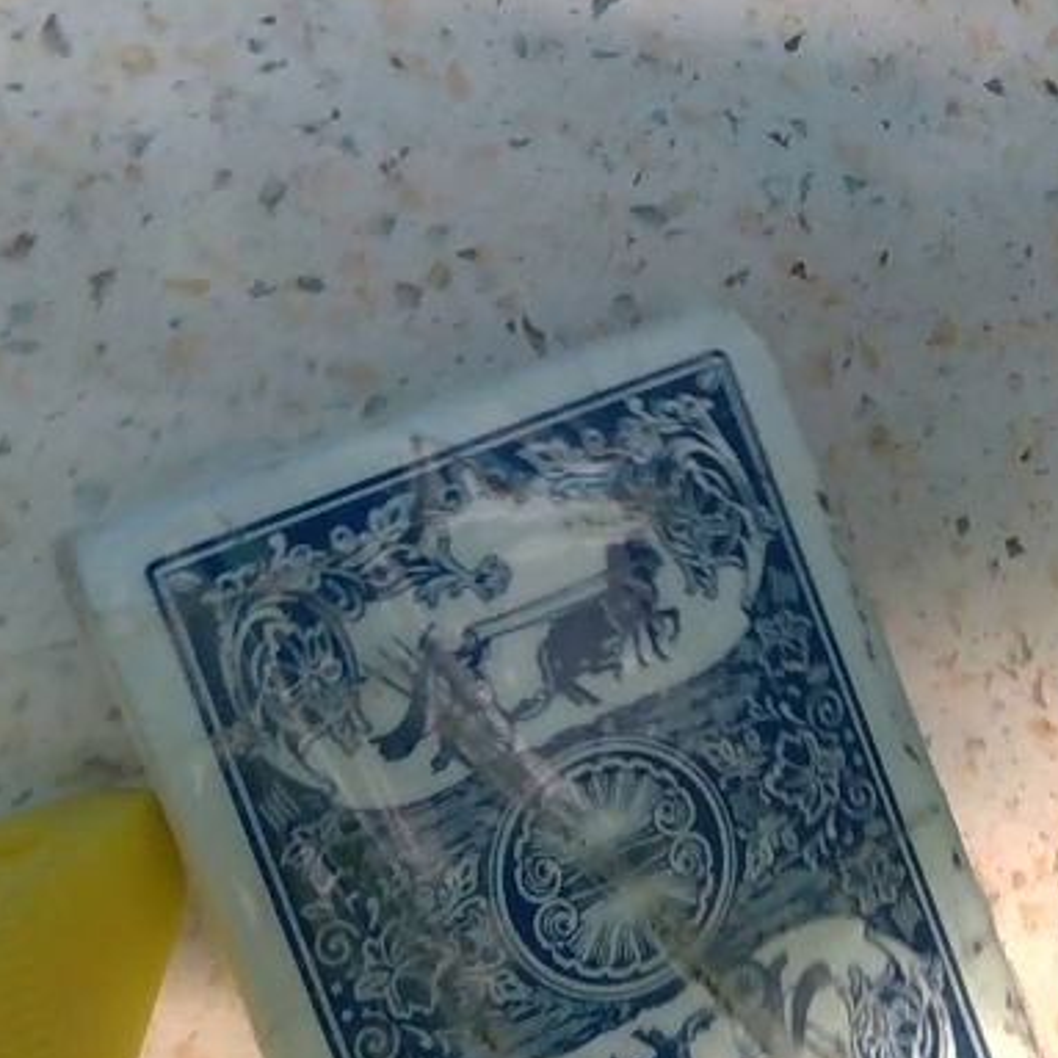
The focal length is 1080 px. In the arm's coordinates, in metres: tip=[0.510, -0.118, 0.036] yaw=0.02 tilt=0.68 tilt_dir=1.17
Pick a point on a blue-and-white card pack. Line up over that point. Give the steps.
Blue-and-white card pack: pixel (553, 761)
Spot straight below the gripper: (617, 846)
Gap right in the picture ~ -0.006 m
Gap up in the picture ~ 0.007 m
Picture right, in the arm's axes = (cos(yaw), sin(yaw)) = (cos(0.02), sin(0.02)) = (1.000, 0.020)
Picture up, in the arm's axes = (-sin(yaw), cos(yaw)) = (-0.020, 1.000)
Move = gap right * picture right + gap up * picture up = -0.006 * (1.000, 0.020) + 0.007 * (-0.020, 1.000) = (-0.006, 0.007) m
New position = tip + move = (0.510, -0.118) + (-0.006, 0.007) = (0.504, -0.111) m
Length of the move = sqrt((-0.006)**2 + 0.007**2) = 0.009 m
Lined up already (within 0.02 m)? 0.009 < 0.02, so yes
